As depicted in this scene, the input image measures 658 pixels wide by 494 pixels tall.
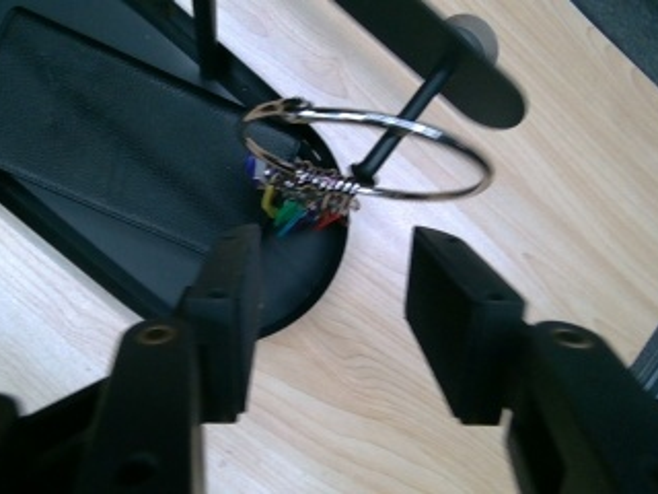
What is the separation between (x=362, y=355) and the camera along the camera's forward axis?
31.1 centimetres

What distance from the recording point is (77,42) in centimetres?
25.4

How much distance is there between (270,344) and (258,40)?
20.6 centimetres

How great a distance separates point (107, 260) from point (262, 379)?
12.7cm

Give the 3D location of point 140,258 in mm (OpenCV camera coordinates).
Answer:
(-121, 7, 279)

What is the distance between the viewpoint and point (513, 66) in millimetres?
341

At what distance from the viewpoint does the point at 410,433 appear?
317 mm

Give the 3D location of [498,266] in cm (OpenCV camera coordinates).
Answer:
(12.3, 1.4, 33.5)

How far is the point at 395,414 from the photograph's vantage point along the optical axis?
12.40 inches

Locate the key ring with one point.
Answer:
(373, 149)

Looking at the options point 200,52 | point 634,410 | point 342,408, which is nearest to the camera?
point 634,410

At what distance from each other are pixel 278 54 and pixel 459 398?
0.279 m

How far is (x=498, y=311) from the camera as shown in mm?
76

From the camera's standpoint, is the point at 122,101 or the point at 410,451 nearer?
the point at 122,101

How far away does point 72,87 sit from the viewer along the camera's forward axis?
254 mm

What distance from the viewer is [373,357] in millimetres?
312

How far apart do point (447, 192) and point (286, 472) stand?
0.219 meters

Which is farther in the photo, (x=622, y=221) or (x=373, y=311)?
(x=622, y=221)
